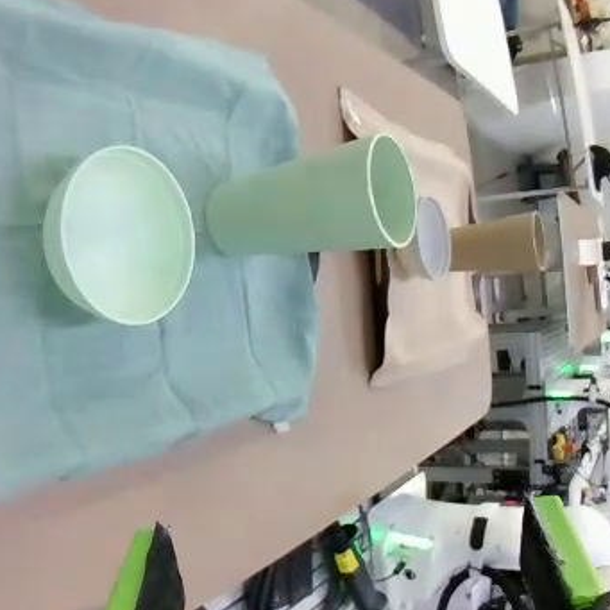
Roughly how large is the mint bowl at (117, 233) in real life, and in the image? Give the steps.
Real size ≈ 12.4 cm
Edges: (118, 145), (118, 322)
Size in pixels = 322 - 145 = 177 px
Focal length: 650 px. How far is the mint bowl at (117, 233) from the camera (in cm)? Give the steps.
Depth = focal length * real size / size in pixels = 650 * 12.4 / 177 = 45.5 cm
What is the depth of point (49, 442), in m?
0.422
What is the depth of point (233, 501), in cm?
67.0
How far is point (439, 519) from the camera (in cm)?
113.4
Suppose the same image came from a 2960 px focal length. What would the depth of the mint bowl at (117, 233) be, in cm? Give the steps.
Depth = focal length * real size / size in pixels = 2960 * 12.4 / 177 = 207.4 cm
